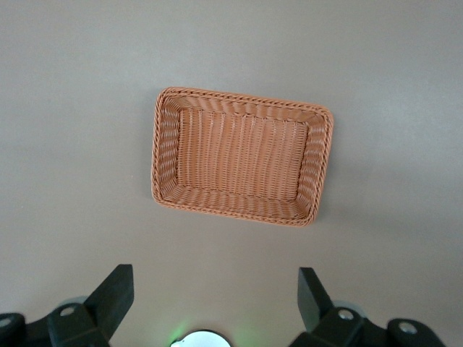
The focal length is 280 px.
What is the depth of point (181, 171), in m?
0.631
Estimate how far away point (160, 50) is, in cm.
58.3
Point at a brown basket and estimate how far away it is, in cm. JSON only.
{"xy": [239, 155], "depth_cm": 61.2}
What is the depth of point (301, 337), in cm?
8.6
